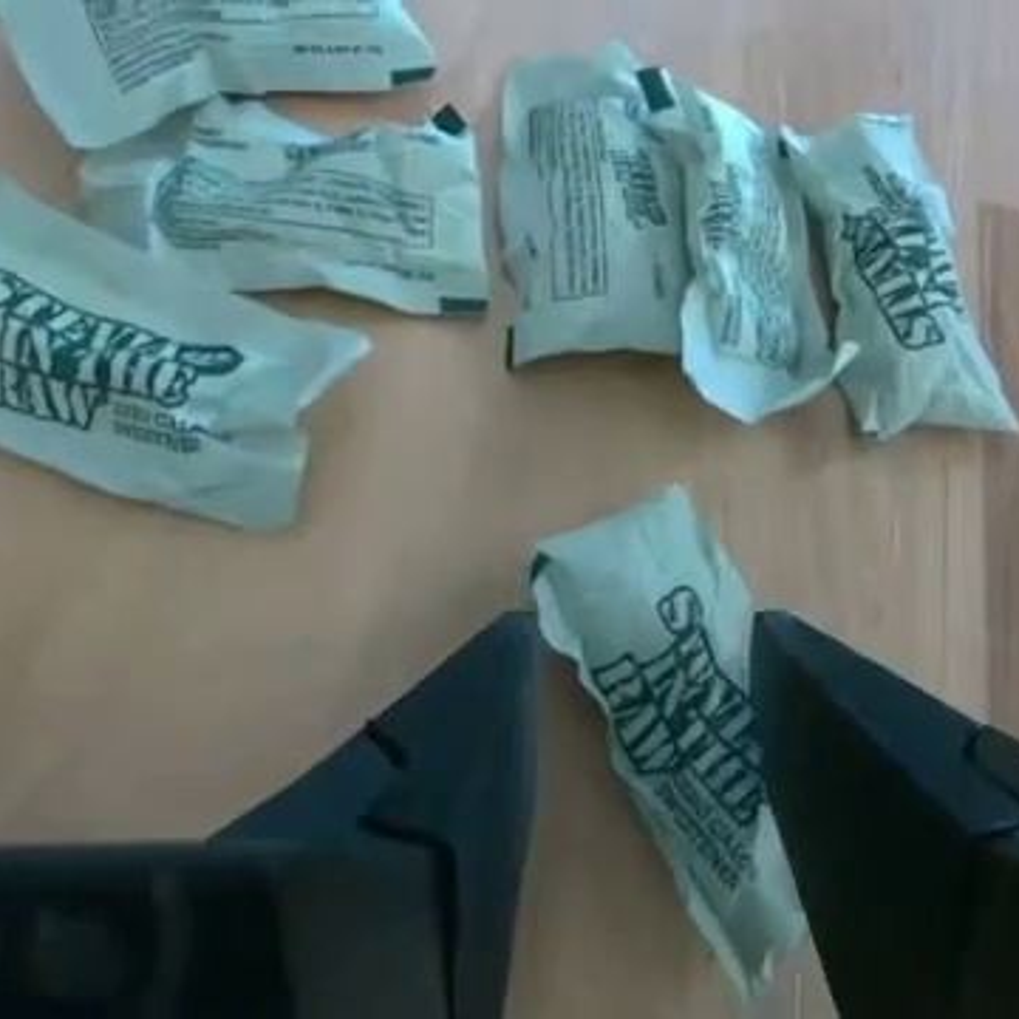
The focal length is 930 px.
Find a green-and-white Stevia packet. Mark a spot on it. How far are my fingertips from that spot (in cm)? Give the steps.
Where the fingertips would meet: at (669, 665), depth ≈ 10.9 cm
Green-and-white Stevia packet: at (69, 349), depth ≈ 10.9 cm
Forward = object depth − fingertip depth = 10.9 − 10.9 = 0.0 cm
Right of the fingertips ≈ -7.1 cm
Down from the fingertips ≈ -3.7 cm
Total distance = √(forward² + right² + down²) = √(0.0² + (-7.1)² + (-3.7)²) = 8.0 cm
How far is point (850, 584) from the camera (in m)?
0.12
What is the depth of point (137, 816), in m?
0.10
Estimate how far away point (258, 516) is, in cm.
10.9
